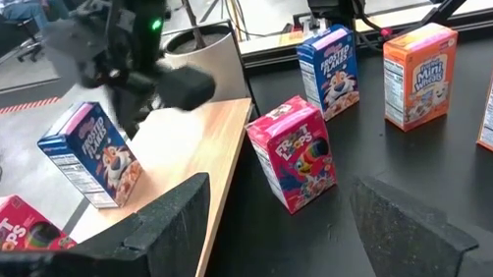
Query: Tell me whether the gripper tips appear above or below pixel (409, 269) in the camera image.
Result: above
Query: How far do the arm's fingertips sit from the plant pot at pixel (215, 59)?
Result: 0.428 meters
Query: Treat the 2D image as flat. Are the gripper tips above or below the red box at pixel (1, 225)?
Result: above
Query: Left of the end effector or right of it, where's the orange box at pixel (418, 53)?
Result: right
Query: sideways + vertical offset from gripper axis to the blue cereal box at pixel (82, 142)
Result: left: 0.204 meters, down: 0.081 meters
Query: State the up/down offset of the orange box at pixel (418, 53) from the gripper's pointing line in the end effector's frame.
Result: up: 0.014 meters
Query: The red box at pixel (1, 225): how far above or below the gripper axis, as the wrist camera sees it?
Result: down: 0.114 meters
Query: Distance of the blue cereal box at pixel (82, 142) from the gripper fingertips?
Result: 0.323 meters
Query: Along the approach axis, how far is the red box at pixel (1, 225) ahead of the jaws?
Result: 0.130 meters
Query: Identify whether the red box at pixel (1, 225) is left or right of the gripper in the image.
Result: left
